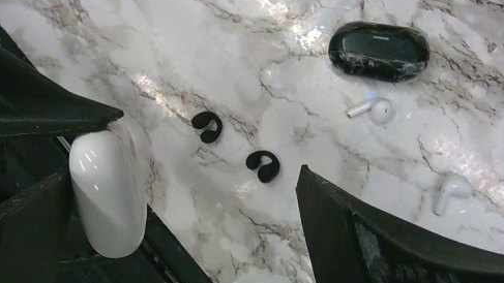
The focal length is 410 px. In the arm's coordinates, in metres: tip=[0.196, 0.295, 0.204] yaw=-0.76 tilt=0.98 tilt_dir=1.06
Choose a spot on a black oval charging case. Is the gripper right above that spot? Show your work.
Black oval charging case: pixel (378, 51)
Going straight down, the gripper lands at: (272, 166)
Gap right in the image ≈ 0.078 m
Gap up in the image ≈ 0.080 m
Image right, in the arm's axes = (cos(yaw), sin(yaw)) = (cos(-0.76), sin(-0.76)) = (0.725, -0.689)
Image up, in the arm's axes = (-sin(yaw), cos(yaw)) = (0.689, 0.725)
Move = gap right · image right + gap up · image up = 0.078 · (0.725, -0.689) + 0.080 · (0.689, 0.725) = (0.112, 0.004) m
Target = tip + move = (0.196, 0.295) + (0.112, 0.004) = (0.308, 0.299) m
Length of the move = √(0.112² + 0.004²) = 0.112 m
Lined up (within 0.02 m)? 0.112 ≥ 0.02, so no
